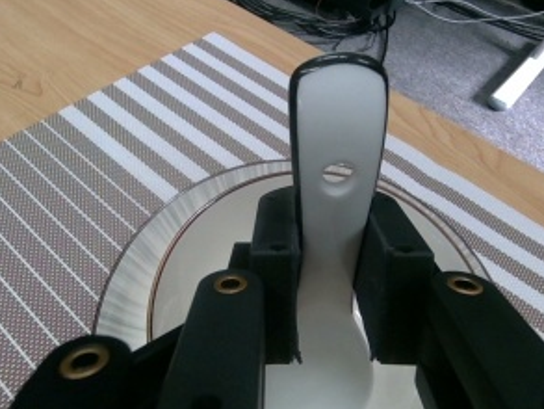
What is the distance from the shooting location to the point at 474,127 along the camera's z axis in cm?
123.5

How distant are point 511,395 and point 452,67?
158.3 cm

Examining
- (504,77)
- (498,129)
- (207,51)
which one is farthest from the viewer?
(504,77)

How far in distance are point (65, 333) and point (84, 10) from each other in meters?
0.298

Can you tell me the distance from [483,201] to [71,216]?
25.6 cm

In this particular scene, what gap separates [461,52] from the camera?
1476 mm

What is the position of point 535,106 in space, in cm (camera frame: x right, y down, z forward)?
(88.1, -32.6, 131.2)

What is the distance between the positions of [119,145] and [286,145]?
0.365 ft

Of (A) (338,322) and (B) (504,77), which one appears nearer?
(A) (338,322)

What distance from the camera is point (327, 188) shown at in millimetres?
85

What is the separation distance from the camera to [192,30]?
0.355 meters

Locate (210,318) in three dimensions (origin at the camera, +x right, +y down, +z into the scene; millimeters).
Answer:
(-9, 18, 63)

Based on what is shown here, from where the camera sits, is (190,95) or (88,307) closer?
(88,307)

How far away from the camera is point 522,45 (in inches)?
60.23

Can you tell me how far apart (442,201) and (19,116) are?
0.290m

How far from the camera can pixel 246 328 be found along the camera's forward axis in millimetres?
61

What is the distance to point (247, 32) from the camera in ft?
1.180

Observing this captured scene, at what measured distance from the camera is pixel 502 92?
1286 millimetres

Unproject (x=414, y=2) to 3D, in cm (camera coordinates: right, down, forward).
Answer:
(60.6, -85.3, 168.1)

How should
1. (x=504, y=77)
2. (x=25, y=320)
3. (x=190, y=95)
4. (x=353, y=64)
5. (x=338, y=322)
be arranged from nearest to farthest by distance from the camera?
(x=353, y=64) < (x=338, y=322) < (x=25, y=320) < (x=190, y=95) < (x=504, y=77)

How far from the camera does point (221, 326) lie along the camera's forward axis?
61 mm

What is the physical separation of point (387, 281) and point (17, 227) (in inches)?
8.80

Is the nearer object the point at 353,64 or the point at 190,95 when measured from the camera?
the point at 353,64
